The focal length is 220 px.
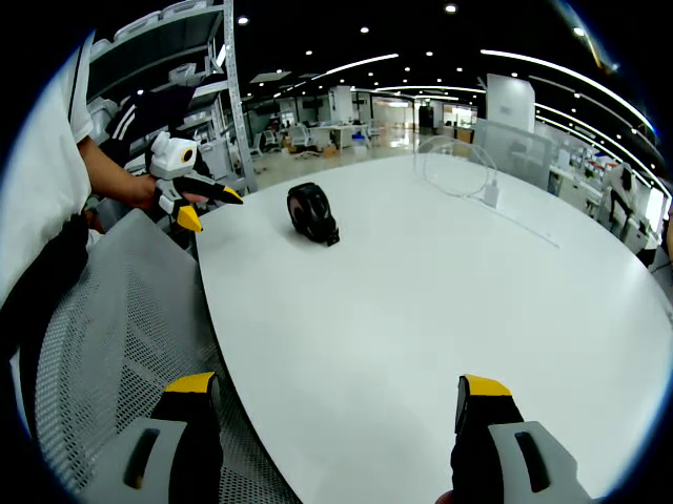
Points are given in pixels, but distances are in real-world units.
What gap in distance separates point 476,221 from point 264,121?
20.521 feet

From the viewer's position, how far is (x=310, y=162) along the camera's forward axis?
386.1cm

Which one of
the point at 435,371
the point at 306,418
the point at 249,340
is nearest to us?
the point at 306,418

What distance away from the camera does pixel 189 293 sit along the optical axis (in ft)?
0.941

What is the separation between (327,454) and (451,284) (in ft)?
0.750

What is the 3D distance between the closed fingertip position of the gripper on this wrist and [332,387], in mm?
60

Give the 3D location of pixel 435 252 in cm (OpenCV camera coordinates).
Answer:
(13.8, -2.1, 30.1)

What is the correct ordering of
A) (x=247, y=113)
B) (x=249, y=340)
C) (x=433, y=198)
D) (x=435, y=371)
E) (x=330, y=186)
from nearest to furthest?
(x=435, y=371) < (x=249, y=340) < (x=433, y=198) < (x=330, y=186) < (x=247, y=113)

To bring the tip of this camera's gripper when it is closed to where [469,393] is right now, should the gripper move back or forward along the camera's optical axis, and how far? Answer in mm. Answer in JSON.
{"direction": "back", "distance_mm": 47}

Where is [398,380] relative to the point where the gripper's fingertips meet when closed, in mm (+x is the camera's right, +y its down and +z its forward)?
(45, 35, 43)

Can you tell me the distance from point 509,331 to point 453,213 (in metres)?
0.275

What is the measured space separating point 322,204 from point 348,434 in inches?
11.64

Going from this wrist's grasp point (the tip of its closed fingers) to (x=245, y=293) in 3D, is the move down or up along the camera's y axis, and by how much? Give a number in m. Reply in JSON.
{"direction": "up", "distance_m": 0.028}

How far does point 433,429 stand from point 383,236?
0.908ft

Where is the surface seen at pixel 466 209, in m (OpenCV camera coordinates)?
(0.267, -0.123, 0.406)

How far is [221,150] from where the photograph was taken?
1055 millimetres

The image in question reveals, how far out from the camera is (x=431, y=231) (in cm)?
34.6

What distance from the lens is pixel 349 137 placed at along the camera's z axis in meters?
4.466

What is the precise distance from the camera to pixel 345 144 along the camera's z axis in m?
4.473

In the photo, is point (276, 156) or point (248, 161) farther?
point (276, 156)

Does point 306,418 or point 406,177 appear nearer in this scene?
point 306,418

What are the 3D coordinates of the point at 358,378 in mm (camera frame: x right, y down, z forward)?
(15, 96, 175)

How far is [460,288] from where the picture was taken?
24.4cm

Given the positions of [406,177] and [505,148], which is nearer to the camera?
[406,177]

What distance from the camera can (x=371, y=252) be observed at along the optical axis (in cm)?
31.3

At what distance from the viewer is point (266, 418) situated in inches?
5.77

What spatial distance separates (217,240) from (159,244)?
0.437ft
